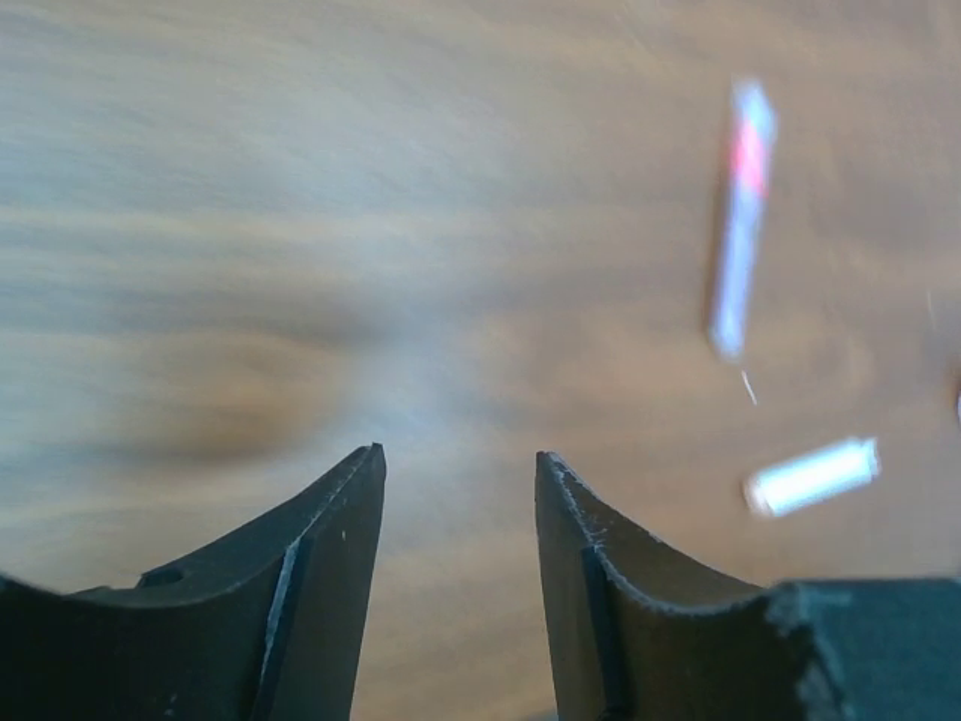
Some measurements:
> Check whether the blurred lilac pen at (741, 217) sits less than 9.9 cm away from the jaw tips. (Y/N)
N
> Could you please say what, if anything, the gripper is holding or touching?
Nothing between its fingers
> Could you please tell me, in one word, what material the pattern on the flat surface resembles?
Wood
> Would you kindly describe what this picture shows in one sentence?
Two dark gripper fingers reach over a brown wood-grained surface, with a blurry slim lilac object with a pink band and a short whitish object lying to the right.
